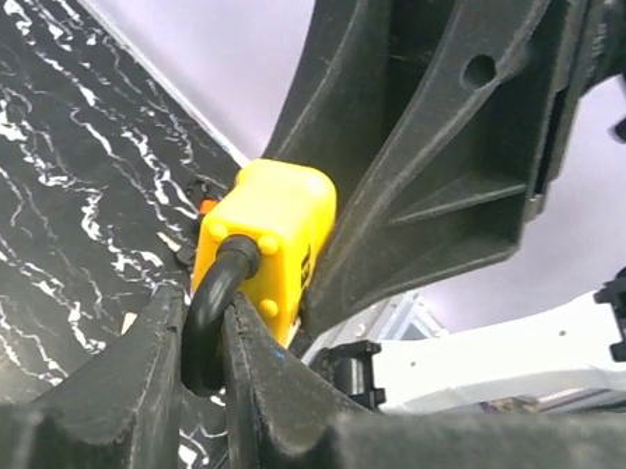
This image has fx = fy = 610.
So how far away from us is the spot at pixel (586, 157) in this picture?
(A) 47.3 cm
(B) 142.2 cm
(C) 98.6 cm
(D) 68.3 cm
(D)
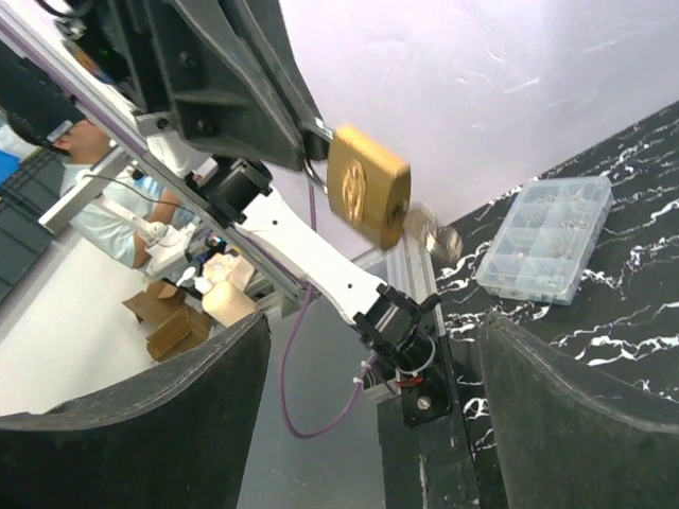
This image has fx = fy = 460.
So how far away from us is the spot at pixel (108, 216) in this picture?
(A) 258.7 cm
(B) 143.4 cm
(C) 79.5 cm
(B)
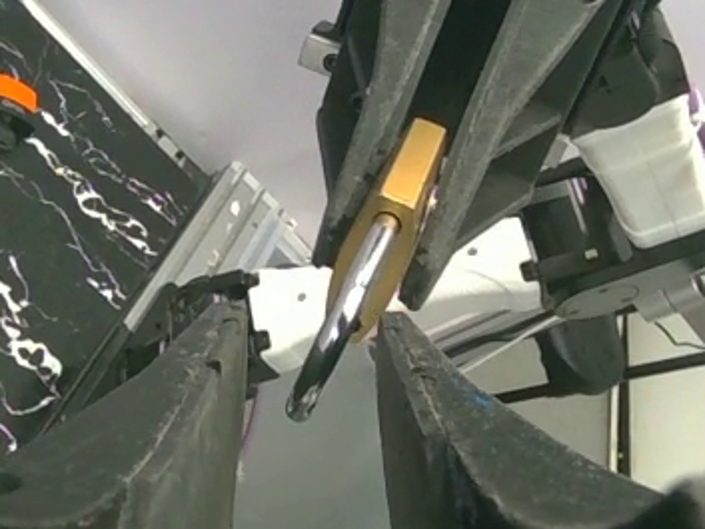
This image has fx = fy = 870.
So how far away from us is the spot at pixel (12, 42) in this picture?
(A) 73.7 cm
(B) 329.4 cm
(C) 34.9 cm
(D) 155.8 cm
(A)
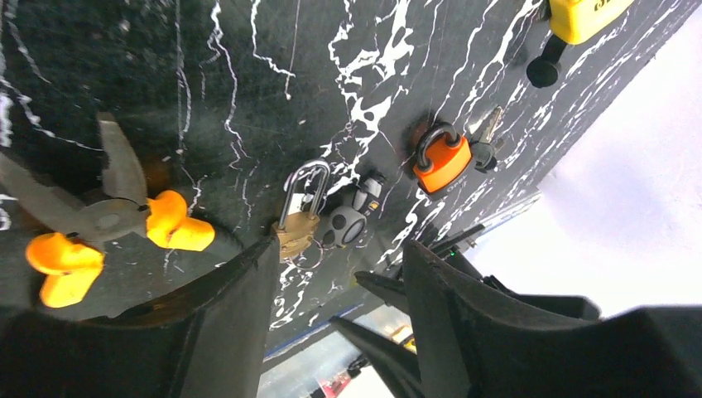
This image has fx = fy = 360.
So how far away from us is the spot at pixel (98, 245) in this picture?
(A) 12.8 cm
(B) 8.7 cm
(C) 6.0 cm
(A)
